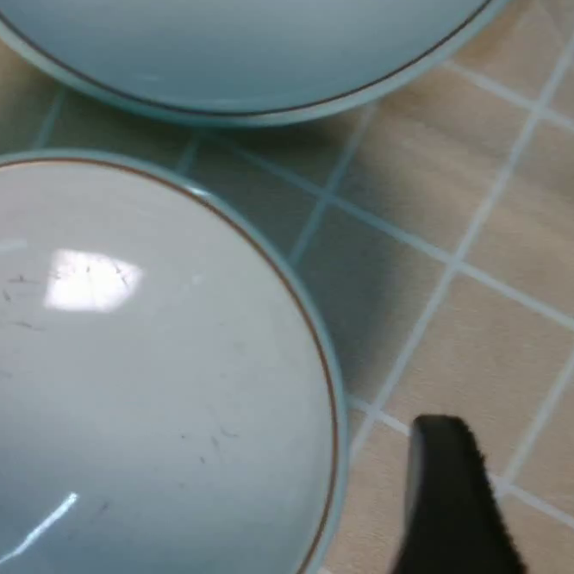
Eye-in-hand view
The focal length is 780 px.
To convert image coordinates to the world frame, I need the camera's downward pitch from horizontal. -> 84°.
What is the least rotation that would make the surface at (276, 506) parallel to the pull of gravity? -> 62°.
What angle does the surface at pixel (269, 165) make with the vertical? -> 90°.
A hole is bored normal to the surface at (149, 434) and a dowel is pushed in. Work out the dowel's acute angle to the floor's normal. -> 2°.
